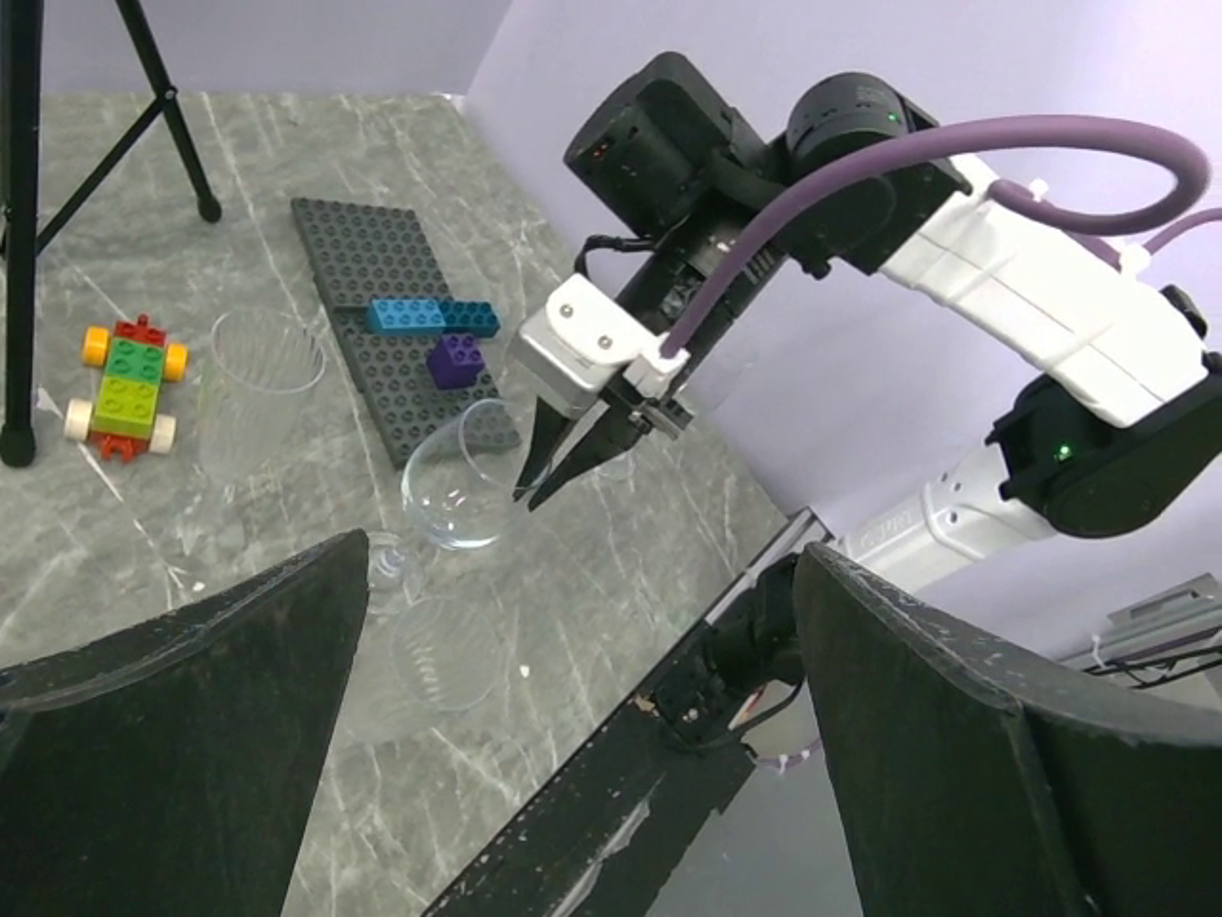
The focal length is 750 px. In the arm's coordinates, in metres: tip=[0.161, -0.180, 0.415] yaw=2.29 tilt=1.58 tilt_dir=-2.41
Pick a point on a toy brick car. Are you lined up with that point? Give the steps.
Toy brick car: pixel (121, 421)
Spot straight below the gripper: (195, 883)
Offset right in the picture ≈ -0.138 m
Offset up in the picture ≈ 0.237 m
Picture right, in the arm's axes = (cos(yaw), sin(yaw)) = (cos(2.29), sin(2.29)) = (-0.659, 0.752)
Picture up, in the arm's axes = (-sin(yaw), cos(yaw)) = (-0.752, -0.659)
Move = offset right × picture right + offset up × picture up = -0.138 × (-0.659, 0.752) + 0.237 × (-0.752, -0.659) = (-0.087, -0.260) m
Goal = tip + move = (0.161, -0.180) + (-0.087, -0.260) = (0.074, -0.440) m
Length of the move = √((-0.087)² + (-0.260)²) = 0.274 m
Lined up (within 0.02 m)? 0.274 ≥ 0.02, so no
